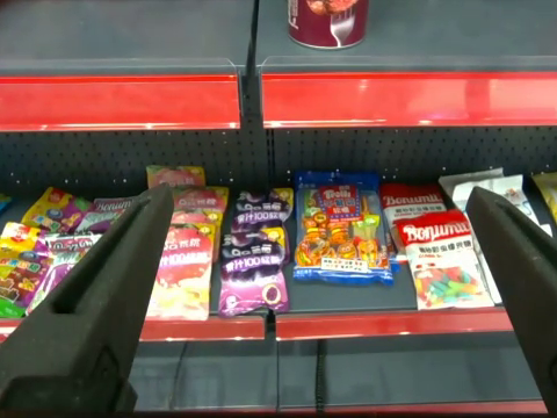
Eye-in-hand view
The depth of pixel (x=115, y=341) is 3 inches.
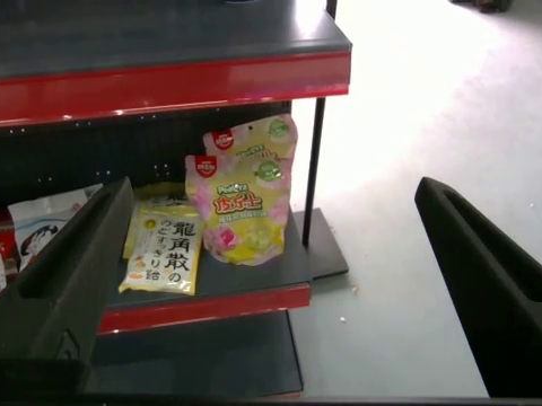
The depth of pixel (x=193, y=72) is 13 inches.
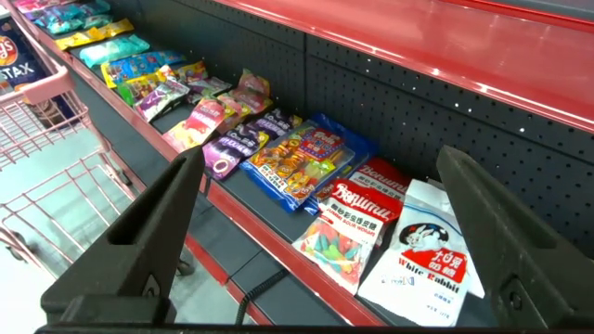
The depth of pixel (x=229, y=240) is 39 inches.
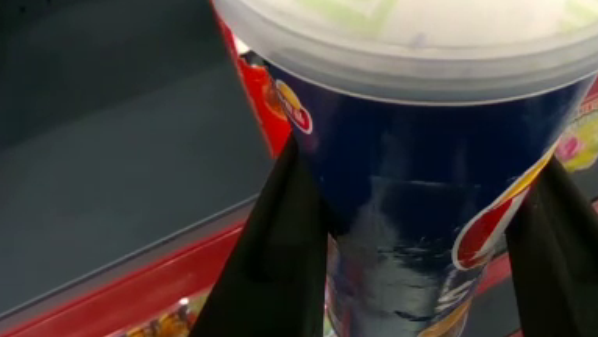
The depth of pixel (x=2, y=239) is 15 inches.
